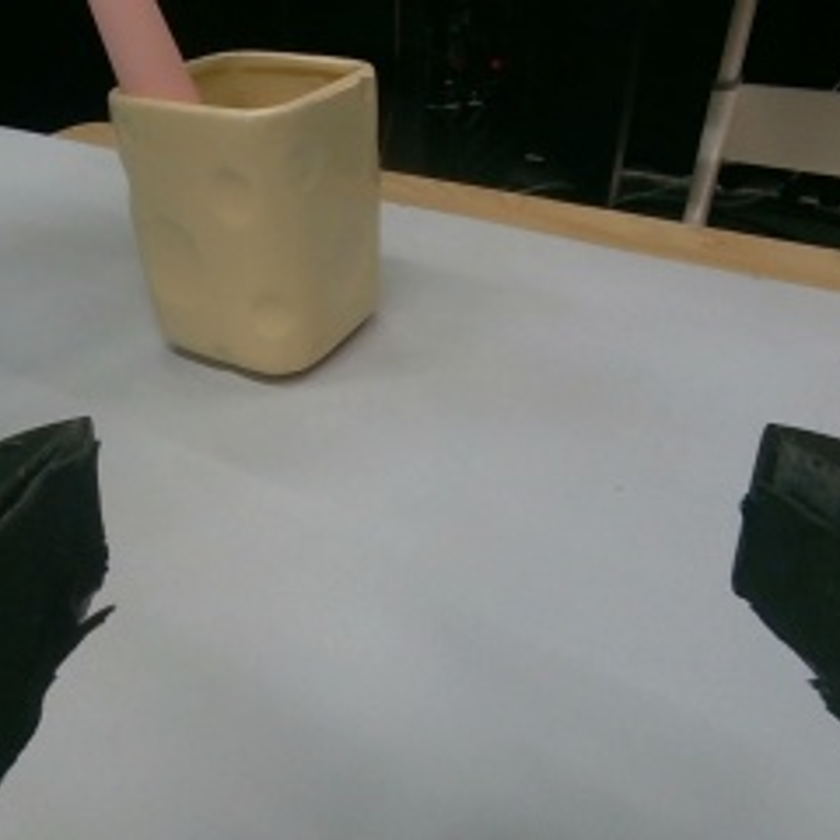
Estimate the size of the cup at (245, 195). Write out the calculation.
Actual span ≈ 13.8 cm
Edges: (241, 53), (252, 371)
Span in pixels = √((252 − 241)² + (371 − 53)²) = 318 px
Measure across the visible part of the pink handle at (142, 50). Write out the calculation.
Actual span ≈ 2.1 cm
Edges: (114, 63), (168, 39)
Span in pixels = √((168 − 114)² + (63 − 39)²) = 59 px
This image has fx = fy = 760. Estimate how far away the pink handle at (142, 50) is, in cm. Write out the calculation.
Distance = focal length × actual span ÷ span in pixels = 760 × 2.1 ÷ 59 = 27.1 cm
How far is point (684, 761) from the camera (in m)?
0.183
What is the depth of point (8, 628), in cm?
7.0
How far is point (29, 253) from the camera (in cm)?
43.8
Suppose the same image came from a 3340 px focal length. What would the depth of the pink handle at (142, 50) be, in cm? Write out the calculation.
Distance = focal length × actual span ÷ span in pixels = 3340 × 2.1 ÷ 59 = 118.9 cm
